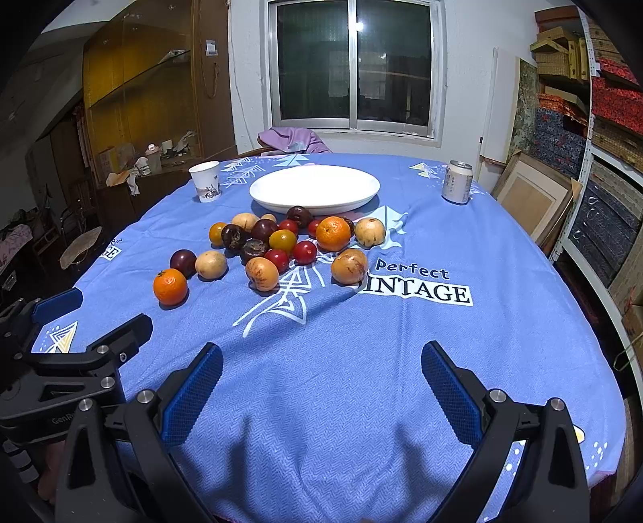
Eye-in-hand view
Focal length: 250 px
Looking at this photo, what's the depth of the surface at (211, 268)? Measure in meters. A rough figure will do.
0.29 m from the camera.

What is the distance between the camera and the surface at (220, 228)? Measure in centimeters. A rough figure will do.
That's 34 cm.

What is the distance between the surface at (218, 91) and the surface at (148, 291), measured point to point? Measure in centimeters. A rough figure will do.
Best guess: 146 cm.

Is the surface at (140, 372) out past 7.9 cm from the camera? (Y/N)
Y.

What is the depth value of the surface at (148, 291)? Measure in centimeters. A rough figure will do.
Its depth is about 28 cm.

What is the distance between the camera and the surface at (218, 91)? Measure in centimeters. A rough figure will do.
The depth is 111 cm.

